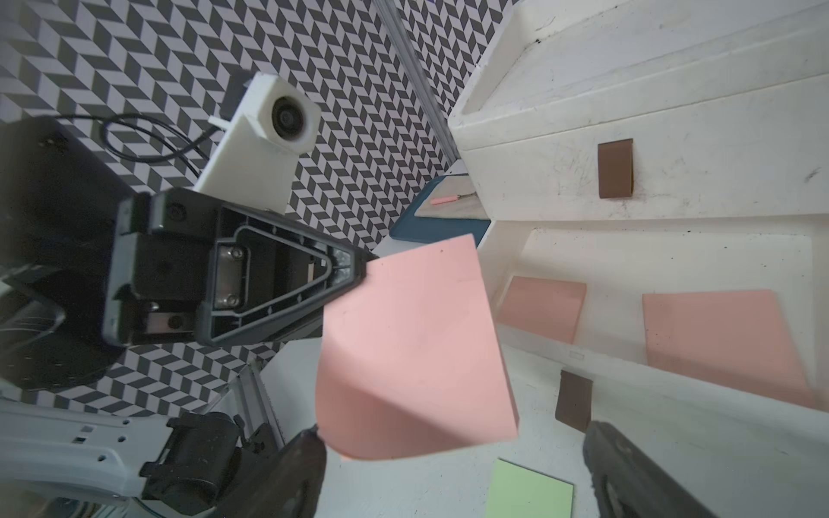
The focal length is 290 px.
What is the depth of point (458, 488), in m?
0.289
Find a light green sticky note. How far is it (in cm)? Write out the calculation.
Location: (528, 495)
Endpoints: (489, 488), (572, 498)
Span in the image = √((572 − 489)² + (498 − 488)²) = 84 px
Actual span ≈ 7.2 cm
Depth = focal length × actual span ÷ span in the image = 290 × 7.2 ÷ 84 = 24.9 cm
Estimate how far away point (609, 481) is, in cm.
7.6
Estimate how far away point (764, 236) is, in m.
0.227
